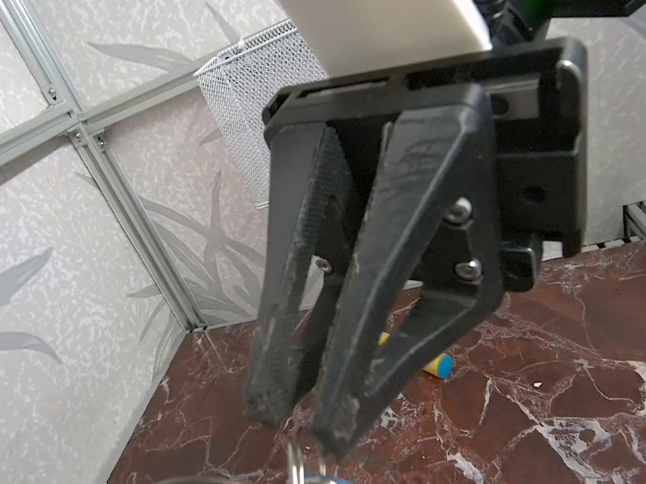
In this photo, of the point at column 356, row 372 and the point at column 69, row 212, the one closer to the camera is the point at column 356, row 372.
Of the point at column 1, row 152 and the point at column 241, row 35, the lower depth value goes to the point at column 1, row 152.
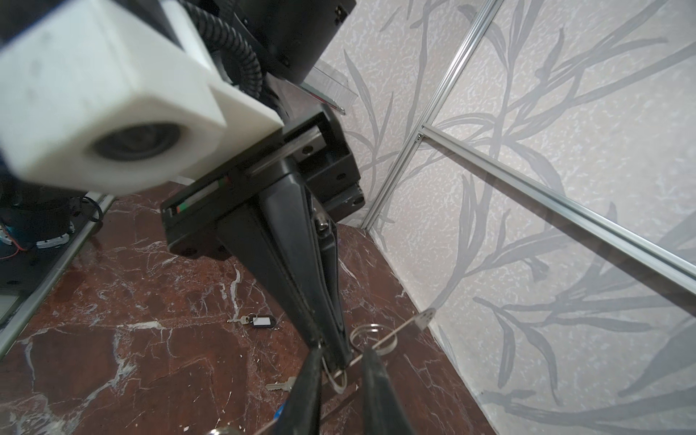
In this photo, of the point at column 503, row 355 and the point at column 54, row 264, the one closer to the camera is the point at column 54, row 264.
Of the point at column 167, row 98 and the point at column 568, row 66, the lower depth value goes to the point at column 167, row 98.
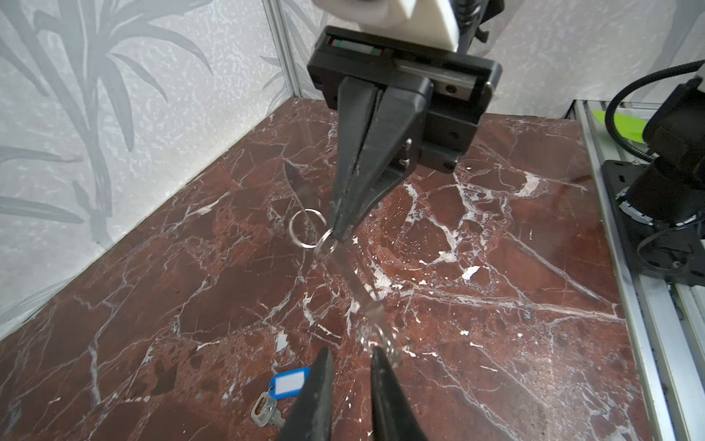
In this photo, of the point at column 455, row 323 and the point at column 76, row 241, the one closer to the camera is the point at column 455, row 323.
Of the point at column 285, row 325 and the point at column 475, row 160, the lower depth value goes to the point at column 285, row 325.
